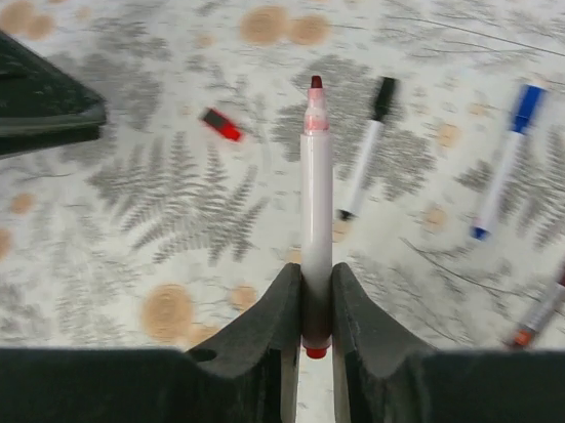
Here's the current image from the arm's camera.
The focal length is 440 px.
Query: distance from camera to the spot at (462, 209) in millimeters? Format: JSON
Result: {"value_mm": 269}
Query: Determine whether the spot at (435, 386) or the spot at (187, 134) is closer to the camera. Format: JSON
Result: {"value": "spot at (435, 386)"}
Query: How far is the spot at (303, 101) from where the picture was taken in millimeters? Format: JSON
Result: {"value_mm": 331}
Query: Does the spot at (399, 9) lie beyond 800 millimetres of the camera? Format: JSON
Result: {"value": false}
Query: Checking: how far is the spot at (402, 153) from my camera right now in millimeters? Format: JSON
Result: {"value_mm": 293}
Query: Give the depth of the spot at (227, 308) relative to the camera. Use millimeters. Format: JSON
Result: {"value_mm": 299}
